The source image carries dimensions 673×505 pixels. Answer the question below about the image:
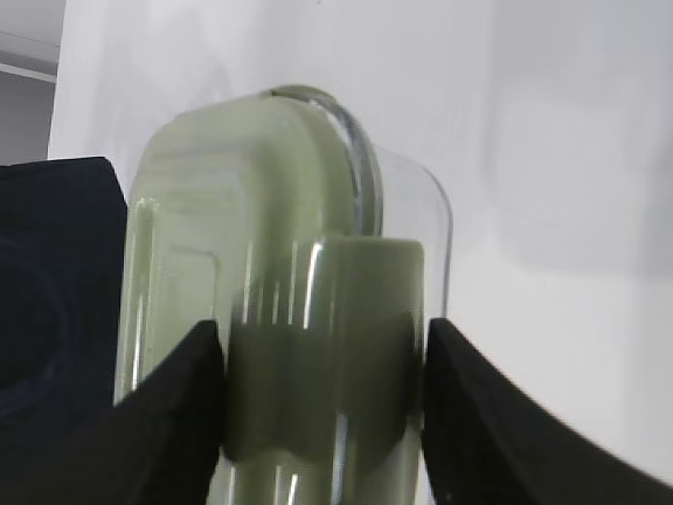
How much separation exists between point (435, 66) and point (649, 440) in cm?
20.1

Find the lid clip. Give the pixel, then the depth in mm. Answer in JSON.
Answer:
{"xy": [324, 353], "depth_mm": 97}

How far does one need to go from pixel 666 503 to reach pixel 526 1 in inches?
10.04

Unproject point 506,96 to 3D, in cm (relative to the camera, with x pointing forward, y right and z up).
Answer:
(27.3, 8.1, 7.4)

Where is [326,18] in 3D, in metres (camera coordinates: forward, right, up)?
(0.377, -0.007, 0.155)

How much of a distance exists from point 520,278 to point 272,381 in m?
0.19

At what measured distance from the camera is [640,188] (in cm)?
22.7

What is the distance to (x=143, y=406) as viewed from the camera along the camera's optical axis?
3.31 inches

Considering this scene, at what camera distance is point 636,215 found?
0.23 m

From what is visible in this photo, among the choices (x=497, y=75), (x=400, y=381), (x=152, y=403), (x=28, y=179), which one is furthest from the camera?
(x=28, y=179)

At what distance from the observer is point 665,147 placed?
0.22 meters

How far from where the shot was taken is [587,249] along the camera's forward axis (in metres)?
0.24

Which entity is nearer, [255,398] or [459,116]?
[255,398]

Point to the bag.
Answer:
(20, 308)

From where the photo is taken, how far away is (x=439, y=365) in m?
0.10

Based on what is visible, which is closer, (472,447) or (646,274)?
(472,447)

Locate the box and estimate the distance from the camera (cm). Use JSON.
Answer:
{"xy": [290, 213], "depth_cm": 10.2}

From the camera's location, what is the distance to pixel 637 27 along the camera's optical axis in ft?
0.75

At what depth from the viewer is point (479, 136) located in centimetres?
28.4

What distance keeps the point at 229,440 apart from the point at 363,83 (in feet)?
0.91
